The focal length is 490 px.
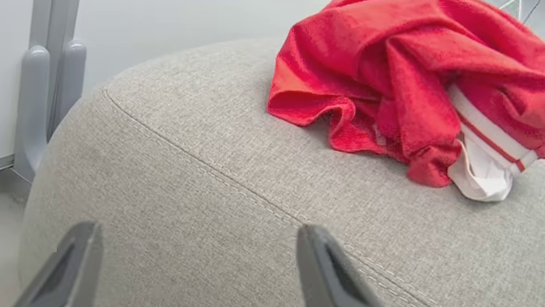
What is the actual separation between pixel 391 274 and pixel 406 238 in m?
0.027

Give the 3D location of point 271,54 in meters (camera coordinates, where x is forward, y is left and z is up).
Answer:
(0.472, 0.002, 0.091)

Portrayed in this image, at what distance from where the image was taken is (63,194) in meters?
0.346

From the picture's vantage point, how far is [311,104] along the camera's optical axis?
36.7 cm

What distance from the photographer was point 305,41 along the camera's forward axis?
384 mm

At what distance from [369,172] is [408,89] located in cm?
5.8

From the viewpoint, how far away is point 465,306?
281 mm

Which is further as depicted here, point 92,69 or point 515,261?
point 92,69

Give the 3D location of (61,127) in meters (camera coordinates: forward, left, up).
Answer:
(0.370, 0.166, 0.023)

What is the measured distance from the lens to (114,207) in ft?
1.064

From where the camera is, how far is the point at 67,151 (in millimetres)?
350

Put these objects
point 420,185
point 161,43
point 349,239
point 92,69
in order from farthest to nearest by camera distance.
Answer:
point 161,43, point 92,69, point 420,185, point 349,239

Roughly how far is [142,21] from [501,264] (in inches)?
24.70

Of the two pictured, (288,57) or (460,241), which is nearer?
(460,241)

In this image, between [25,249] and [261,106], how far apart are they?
0.237 metres

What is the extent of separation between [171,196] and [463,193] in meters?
0.192

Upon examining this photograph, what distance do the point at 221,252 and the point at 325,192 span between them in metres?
0.075

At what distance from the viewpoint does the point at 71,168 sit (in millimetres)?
344

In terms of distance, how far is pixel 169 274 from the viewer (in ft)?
1.013

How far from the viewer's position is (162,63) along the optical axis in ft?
1.352

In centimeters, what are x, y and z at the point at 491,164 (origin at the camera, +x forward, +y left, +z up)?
(34.7, -14.2, -0.9)

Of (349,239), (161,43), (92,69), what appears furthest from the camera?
(161,43)
